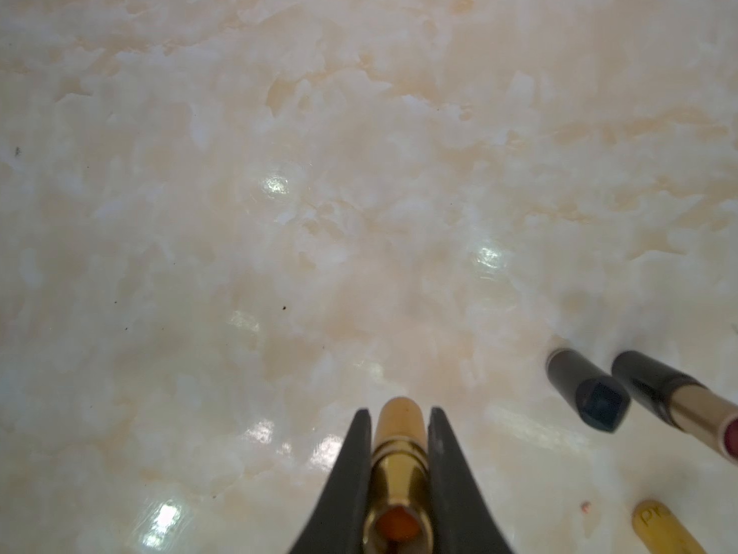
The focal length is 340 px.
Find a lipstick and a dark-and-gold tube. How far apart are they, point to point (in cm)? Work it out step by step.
Lipstick: pixel (671, 394), depth ≈ 12.8 cm
Dark-and-gold tube: pixel (397, 527), depth ≈ 6.7 cm
Difference in the image plane ≈ 10.5 cm
Depth difference = 12.8 - 6.7 = 6.1 cm
Distance = √(difference in the image plane² + depth difference²) = √(10.5² + 6.1²) = 12.1 cm
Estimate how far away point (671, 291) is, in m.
0.17
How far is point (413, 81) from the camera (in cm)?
18.6
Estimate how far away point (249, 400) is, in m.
0.19
